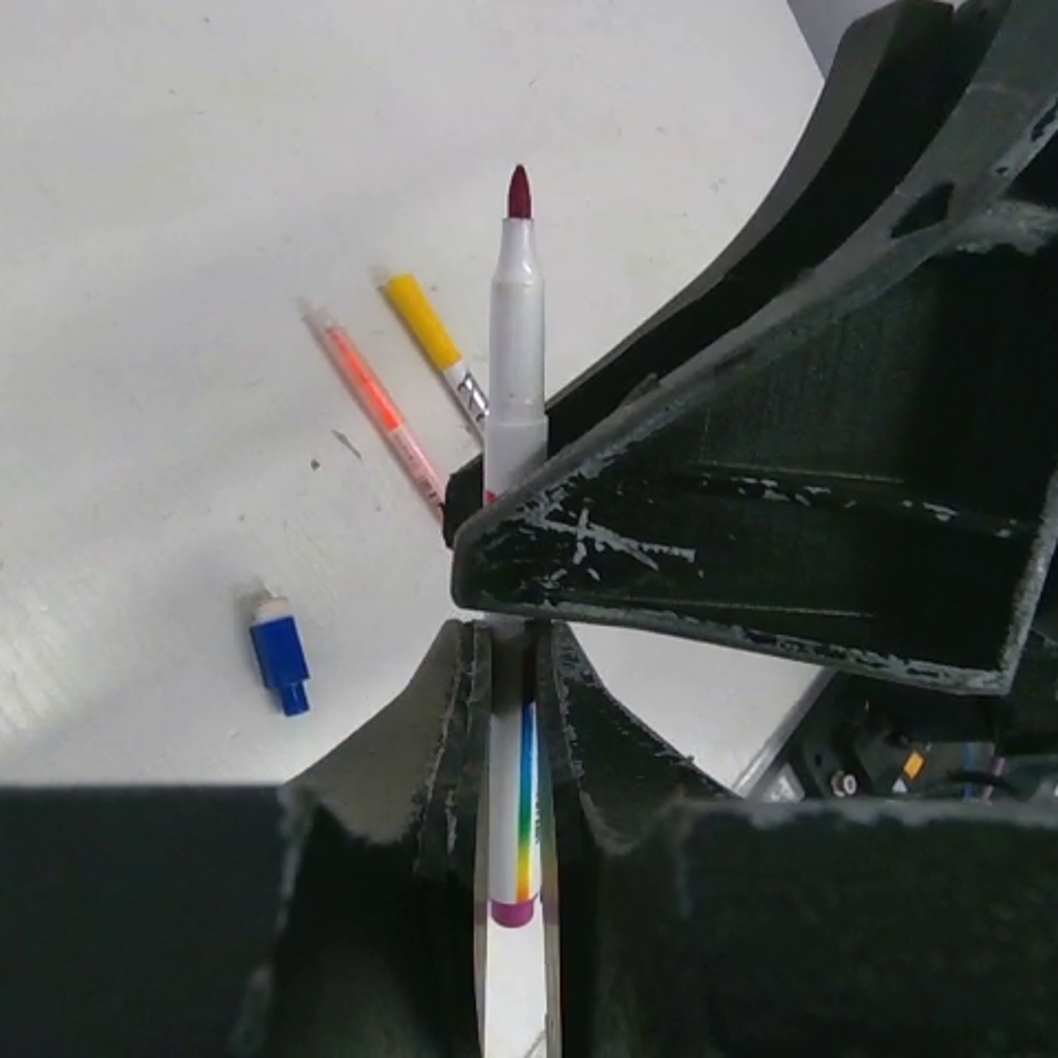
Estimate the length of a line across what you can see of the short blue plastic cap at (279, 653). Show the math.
Actual size: about 4.3 cm
Endpoints: (262, 593), (297, 714)
Size in pixels = sqrt((297 - 262)^2 + (714 - 593)^2) = 126 px
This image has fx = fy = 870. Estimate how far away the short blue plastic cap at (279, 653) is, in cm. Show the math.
Distance from the camera = focal length * actual size / size in pixels = 870 * 4.3 / 126 = 29.7 cm
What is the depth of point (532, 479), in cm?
12.7
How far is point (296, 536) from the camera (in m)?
0.31
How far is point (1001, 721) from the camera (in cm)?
42.1
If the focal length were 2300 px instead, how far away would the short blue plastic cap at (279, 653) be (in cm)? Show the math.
Distance from the camera = focal length * actual size / size in pixels = 2300 * 4.3 / 126 = 78.5 cm
